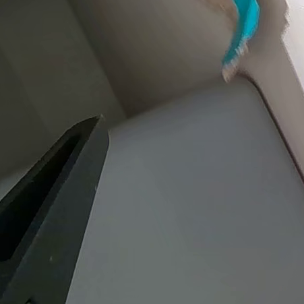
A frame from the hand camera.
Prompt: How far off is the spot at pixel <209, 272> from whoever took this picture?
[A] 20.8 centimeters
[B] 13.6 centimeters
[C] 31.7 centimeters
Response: C

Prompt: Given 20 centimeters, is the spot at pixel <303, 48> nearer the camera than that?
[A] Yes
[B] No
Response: B

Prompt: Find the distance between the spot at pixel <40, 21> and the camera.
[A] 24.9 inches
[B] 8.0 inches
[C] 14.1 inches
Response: A

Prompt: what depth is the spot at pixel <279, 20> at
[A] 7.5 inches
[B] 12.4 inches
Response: B

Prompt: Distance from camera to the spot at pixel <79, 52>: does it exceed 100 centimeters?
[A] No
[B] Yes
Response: A

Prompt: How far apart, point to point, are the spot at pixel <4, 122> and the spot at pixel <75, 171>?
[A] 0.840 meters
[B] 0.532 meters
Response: B

